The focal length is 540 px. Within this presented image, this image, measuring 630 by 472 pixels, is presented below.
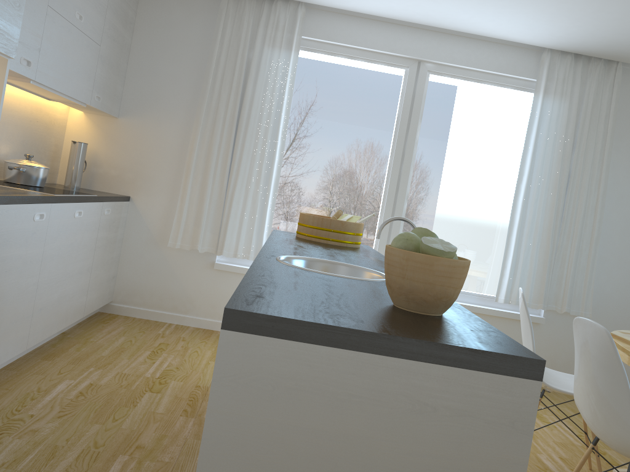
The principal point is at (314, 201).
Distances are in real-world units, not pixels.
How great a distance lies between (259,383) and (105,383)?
7.59 ft

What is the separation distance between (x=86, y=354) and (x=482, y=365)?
2964 millimetres

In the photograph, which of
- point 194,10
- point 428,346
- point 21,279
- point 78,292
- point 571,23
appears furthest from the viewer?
point 194,10

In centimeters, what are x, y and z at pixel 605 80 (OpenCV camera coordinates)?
(238, -99, 447)

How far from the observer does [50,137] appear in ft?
13.5

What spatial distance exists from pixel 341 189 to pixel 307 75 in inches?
38.8

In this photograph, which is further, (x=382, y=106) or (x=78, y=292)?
(x=382, y=106)

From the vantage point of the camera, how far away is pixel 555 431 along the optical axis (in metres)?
3.41

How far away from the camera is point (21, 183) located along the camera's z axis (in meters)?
3.38

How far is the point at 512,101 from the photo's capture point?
457cm

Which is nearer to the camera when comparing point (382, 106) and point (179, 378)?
point (179, 378)

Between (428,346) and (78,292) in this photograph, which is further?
(78,292)

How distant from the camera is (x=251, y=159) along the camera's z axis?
14.1ft

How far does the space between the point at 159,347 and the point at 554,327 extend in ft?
10.3

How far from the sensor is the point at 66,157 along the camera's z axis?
14.2 ft

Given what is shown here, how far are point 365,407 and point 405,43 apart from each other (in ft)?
12.7

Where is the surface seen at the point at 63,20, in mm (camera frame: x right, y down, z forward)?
(-1458, -1049, 3151)

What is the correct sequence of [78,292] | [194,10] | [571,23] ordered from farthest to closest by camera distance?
[194,10], [571,23], [78,292]

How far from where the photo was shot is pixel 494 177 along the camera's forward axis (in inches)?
180

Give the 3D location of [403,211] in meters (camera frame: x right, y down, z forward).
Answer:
(0.74, 0.08, 4.53)

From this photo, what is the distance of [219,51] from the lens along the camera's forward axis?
433 centimetres

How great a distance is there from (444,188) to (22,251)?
124 inches

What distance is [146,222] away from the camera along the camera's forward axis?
437 cm
